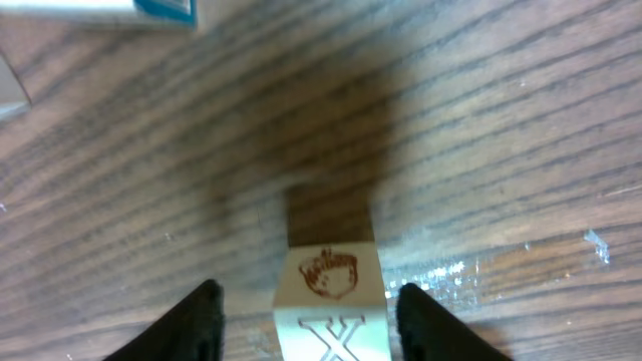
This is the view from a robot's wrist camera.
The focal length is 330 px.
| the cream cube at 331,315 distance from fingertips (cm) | 1 |
